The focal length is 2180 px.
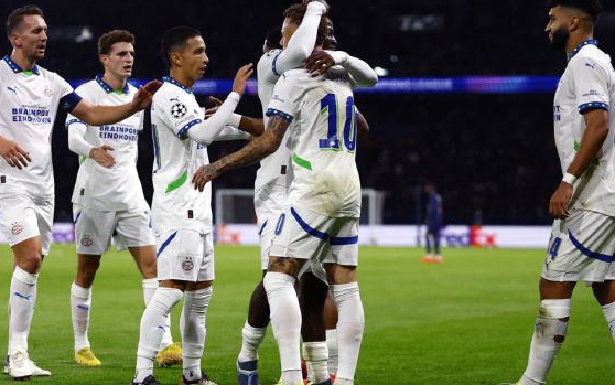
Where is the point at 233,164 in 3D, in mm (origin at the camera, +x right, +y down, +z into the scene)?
(-442, -164, 12913)

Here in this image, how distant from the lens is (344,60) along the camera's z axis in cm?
1321

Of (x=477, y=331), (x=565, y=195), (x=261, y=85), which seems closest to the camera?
(x=565, y=195)

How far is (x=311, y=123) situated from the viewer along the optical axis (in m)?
13.0

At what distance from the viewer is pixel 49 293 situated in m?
31.6

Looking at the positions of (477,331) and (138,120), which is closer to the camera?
(138,120)

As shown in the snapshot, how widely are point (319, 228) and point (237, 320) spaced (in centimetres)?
1231

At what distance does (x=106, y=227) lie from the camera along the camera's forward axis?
60.9ft

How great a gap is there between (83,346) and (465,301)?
43.9 ft

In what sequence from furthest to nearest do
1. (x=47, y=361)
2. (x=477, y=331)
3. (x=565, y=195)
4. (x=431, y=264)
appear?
1. (x=431, y=264)
2. (x=477, y=331)
3. (x=47, y=361)
4. (x=565, y=195)

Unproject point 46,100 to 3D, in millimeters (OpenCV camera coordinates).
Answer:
(-2014, -707, 16806)

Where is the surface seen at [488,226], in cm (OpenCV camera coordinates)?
(592, 112, 7109)

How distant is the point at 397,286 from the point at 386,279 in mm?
3125

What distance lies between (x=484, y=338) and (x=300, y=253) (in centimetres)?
904

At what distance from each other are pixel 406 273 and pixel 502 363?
83.7 feet

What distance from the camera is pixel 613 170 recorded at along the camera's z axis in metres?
12.9

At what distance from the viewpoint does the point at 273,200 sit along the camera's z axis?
14702mm

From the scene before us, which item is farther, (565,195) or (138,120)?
(138,120)

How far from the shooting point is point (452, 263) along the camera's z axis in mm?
51042

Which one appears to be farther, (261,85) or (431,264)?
(431,264)

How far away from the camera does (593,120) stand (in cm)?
1251

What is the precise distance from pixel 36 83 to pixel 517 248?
2015 inches

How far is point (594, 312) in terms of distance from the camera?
88.3 ft
